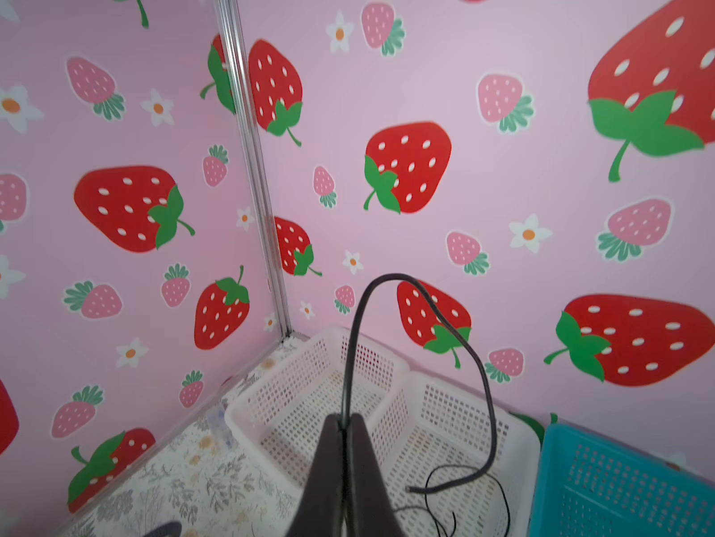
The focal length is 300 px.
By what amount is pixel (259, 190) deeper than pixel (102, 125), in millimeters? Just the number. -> 295
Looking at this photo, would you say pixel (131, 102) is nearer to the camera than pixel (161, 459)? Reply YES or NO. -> YES
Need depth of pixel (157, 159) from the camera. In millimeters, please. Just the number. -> 597
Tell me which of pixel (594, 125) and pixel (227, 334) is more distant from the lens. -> pixel (227, 334)
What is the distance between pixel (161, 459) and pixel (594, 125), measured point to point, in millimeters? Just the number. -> 975
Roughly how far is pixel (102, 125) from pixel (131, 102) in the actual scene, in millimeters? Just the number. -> 69
